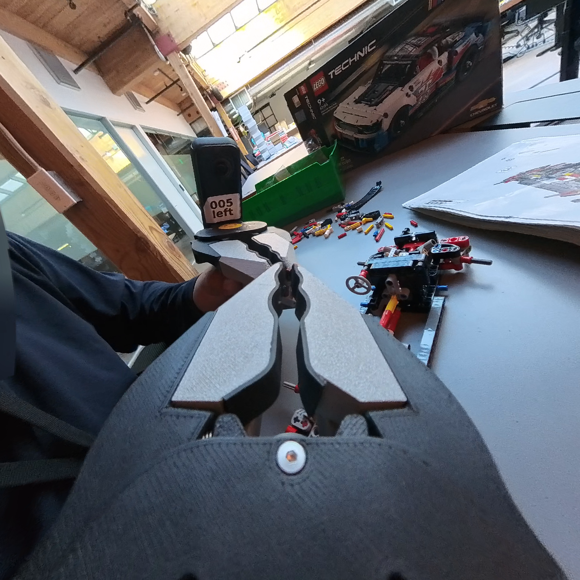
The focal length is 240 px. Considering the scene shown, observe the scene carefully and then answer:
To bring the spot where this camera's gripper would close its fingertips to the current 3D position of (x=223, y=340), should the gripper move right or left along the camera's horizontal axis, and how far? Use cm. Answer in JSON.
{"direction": "left", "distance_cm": 2.2}

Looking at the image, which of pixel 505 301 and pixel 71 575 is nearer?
pixel 71 575

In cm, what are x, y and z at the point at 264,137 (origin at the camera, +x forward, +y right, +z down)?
(416.8, -43.7, -260.5)

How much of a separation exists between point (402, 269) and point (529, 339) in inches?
3.72

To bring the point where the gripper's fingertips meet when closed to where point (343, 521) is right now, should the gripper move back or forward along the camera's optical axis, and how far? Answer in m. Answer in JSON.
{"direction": "back", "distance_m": 0.111}

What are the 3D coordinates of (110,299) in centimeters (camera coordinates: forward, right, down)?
(35.7, -26.4, 1.4)

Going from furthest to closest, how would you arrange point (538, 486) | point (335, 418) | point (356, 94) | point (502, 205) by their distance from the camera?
point (356, 94) → point (502, 205) → point (538, 486) → point (335, 418)

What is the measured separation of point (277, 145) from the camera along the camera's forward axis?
397.8 centimetres

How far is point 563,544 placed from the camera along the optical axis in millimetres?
100

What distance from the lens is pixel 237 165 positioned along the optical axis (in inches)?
9.53

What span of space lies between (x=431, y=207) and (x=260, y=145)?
446.3 cm

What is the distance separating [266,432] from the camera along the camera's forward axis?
206mm

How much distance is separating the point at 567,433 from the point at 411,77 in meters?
0.72

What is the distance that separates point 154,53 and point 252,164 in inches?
89.98

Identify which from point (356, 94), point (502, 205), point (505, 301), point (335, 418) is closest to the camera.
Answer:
point (335, 418)

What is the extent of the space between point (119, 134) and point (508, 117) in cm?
498.2

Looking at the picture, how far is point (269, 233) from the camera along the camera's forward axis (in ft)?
0.80

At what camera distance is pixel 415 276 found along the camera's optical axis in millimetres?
208

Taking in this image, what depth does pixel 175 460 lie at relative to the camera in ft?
0.16

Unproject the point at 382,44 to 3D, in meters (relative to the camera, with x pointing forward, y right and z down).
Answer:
(0.540, 0.205, -0.545)

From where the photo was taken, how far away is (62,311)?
0.27 m

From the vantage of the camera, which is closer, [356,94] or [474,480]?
[474,480]

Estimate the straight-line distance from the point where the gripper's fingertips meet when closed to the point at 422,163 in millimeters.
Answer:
517

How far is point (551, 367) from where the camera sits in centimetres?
14.6

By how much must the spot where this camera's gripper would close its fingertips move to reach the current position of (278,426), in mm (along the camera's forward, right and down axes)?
(51, -9, 129)

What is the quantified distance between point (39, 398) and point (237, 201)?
0.835 feet

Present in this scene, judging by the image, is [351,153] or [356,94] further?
[351,153]
